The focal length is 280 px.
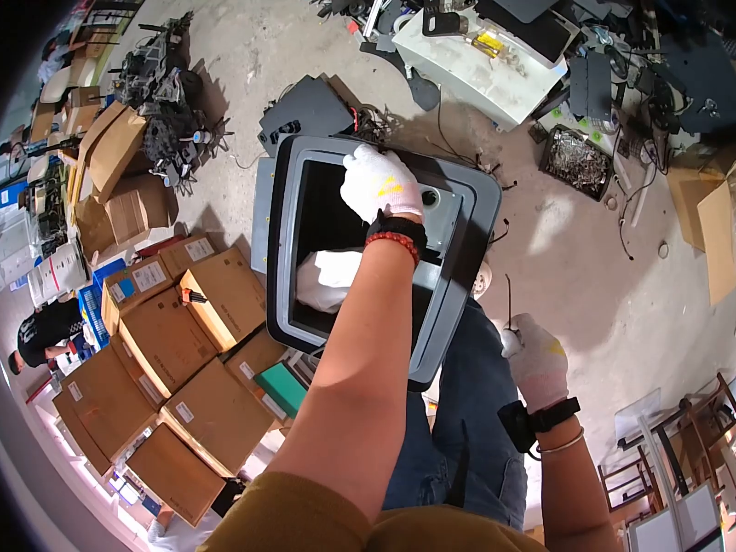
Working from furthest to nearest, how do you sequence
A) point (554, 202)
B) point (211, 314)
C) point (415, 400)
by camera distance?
point (211, 314)
point (554, 202)
point (415, 400)

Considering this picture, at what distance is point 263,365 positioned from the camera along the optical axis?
118.8 cm

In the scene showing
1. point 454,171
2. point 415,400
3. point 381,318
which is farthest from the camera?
point 415,400

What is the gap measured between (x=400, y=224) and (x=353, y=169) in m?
0.105

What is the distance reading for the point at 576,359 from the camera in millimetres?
919

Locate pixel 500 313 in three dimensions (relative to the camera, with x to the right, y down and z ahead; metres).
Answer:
(0.476, 0.131, 0.934)

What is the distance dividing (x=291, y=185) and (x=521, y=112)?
0.610m

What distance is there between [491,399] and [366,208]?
418 millimetres

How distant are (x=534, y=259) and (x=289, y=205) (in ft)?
2.733

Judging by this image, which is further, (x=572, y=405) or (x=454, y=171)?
(x=454, y=171)

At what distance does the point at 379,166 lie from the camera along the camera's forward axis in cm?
31.8

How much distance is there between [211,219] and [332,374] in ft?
4.493

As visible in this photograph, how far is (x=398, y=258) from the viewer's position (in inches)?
10.97

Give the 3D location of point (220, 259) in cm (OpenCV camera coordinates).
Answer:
(-68.8, -8.3, 118.2)

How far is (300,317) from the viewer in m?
0.618

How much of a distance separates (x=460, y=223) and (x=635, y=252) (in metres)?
0.917

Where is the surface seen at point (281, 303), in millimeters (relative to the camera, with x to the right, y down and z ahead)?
(-167, 50, 527)

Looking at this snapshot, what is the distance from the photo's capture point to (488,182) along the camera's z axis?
346mm

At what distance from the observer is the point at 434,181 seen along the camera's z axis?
0.358m

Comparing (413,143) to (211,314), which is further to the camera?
(211,314)

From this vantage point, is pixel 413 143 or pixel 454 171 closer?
pixel 454 171

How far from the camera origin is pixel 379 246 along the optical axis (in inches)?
11.43

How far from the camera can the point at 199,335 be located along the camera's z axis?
1.066 metres
